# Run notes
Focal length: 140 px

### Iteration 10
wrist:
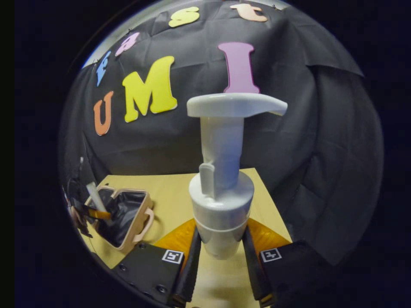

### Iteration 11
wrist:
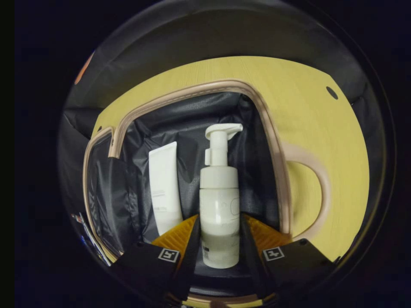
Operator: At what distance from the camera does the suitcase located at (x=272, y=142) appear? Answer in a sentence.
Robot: Looking through the camera, the suitcase located at (x=272, y=142) is about 117 mm away.
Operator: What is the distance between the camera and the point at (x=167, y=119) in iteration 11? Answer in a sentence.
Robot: Relative to the camera, the point at (x=167, y=119) in iteration 11 sits at a depth of 199 mm.
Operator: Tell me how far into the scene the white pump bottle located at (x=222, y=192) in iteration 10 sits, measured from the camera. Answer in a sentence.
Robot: By my estimate, the white pump bottle located at (x=222, y=192) in iteration 10 is 81 mm from the camera.
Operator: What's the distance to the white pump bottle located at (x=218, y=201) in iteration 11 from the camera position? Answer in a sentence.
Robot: In camera coordinates, the white pump bottle located at (x=218, y=201) in iteration 11 has a depth of 110 mm.
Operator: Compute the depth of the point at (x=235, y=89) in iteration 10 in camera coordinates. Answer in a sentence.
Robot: The distance between the lens and the point at (x=235, y=89) in iteration 10 is 579 mm.
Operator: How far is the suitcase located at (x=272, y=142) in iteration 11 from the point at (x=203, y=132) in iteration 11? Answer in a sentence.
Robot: The suitcase located at (x=272, y=142) in iteration 11 and the point at (x=203, y=132) in iteration 11 sit about 108 mm from each other.
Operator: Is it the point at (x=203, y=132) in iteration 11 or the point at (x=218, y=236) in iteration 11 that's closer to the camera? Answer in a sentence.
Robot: In the depth comparison of the point at (x=203, y=132) in iteration 11 and the point at (x=218, y=236) in iteration 11, the closer one is the point at (x=218, y=236) in iteration 11.
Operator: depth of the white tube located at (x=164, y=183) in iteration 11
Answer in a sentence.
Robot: The white tube located at (x=164, y=183) in iteration 11 has a depth from the camera of 183 mm.
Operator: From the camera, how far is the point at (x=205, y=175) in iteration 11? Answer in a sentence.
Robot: The point at (x=205, y=175) in iteration 11 has a depth from the camera of 124 mm.
